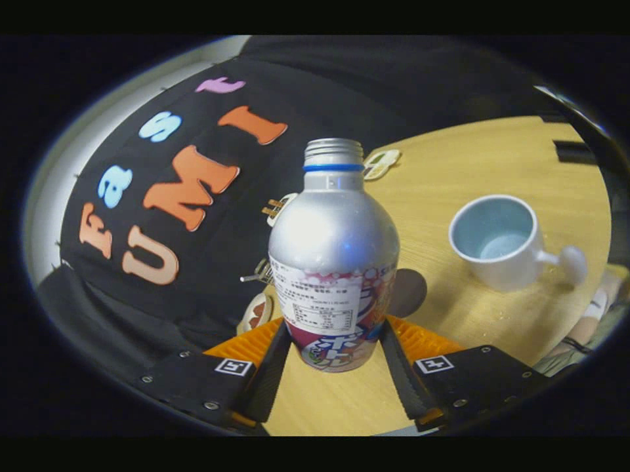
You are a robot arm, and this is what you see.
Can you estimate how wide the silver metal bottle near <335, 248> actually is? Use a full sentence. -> The silver metal bottle near <335, 248> is roughly 5.7cm across.
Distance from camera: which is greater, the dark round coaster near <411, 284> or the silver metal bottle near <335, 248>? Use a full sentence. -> Comparing how far the dark round coaster near <411, 284> and the silver metal bottle near <335, 248> are from the camera, the farther is the dark round coaster.
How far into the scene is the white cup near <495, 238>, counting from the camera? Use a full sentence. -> By my estimate, the white cup near <495, 238> is 16.2cm from the camera.
